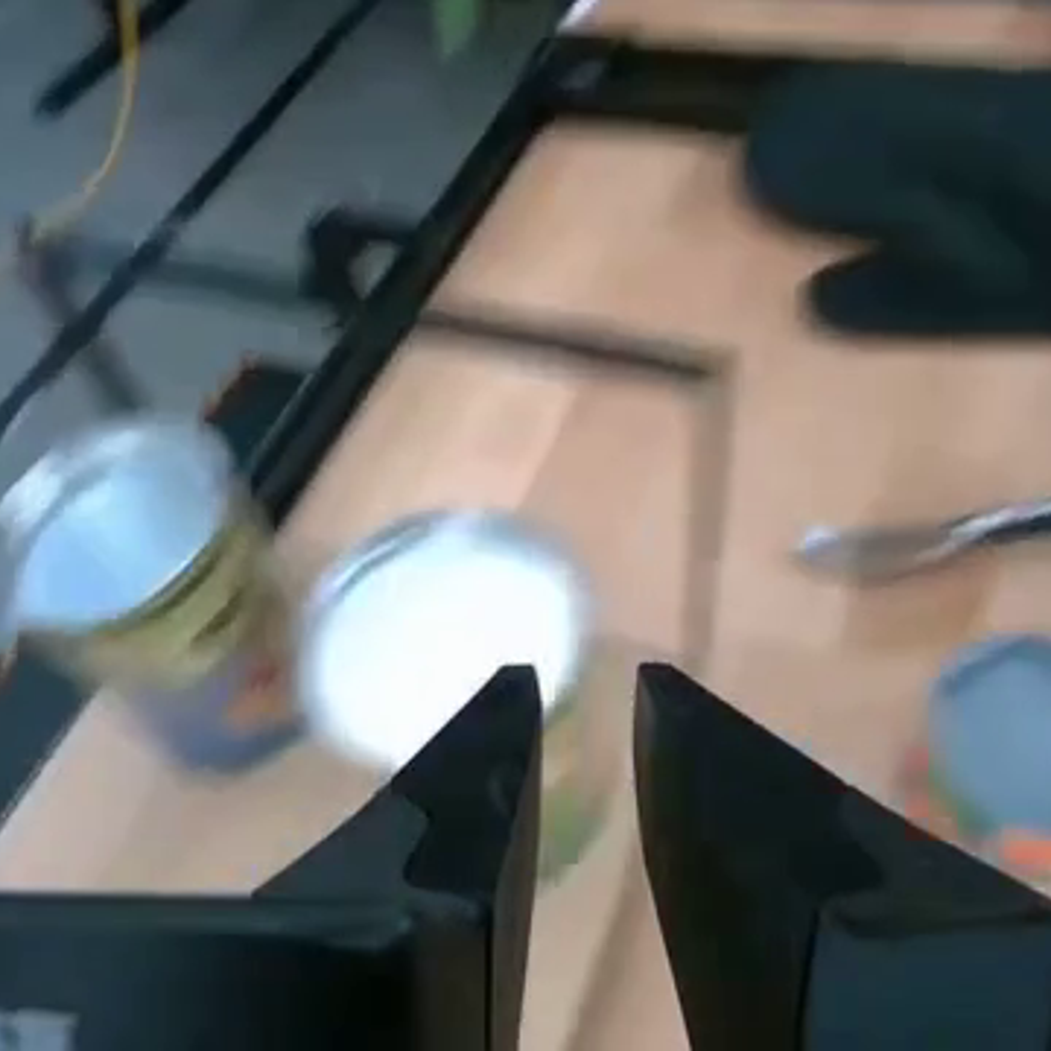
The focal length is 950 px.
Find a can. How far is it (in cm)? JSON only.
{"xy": [129, 524], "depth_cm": 24.6}
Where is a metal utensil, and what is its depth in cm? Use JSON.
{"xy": [877, 553], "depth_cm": 36.8}
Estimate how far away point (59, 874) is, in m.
0.297
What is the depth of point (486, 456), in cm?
43.8
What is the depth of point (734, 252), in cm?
49.4
